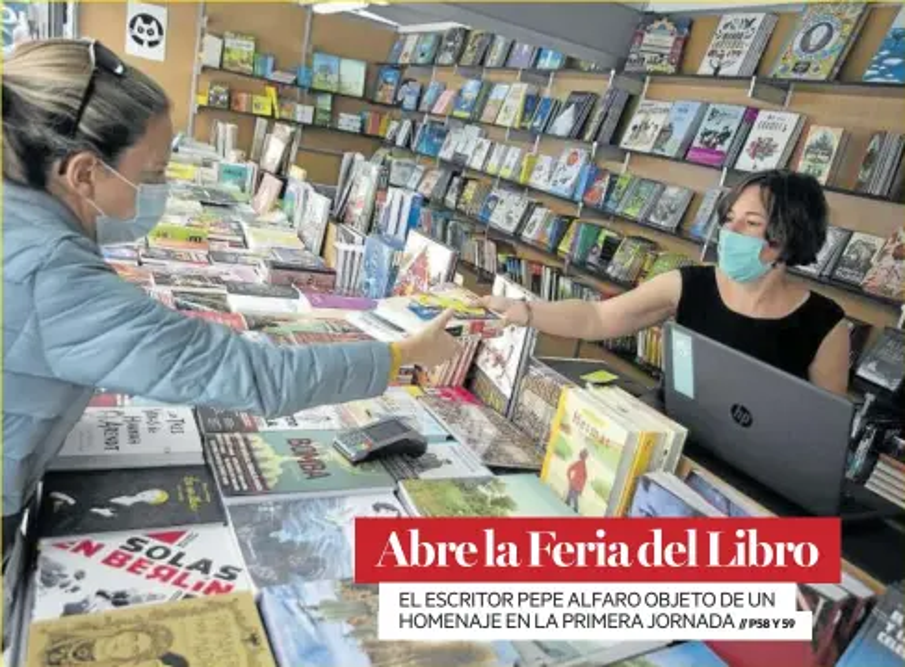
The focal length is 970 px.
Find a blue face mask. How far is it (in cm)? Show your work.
Position in the image: (140, 220)
Endpoints: (97, 244), (168, 186)
Apparent size = sqrt((168 - 97)**2 + (244 - 186)**2) = 92 px
True size ~ 12.4 cm
Distance from the camera = focal length * true size / apparent size = 970 * 12.4 / 92 = 130.7 cm
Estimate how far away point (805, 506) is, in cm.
122.3
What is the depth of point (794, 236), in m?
1.659
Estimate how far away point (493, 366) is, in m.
1.703
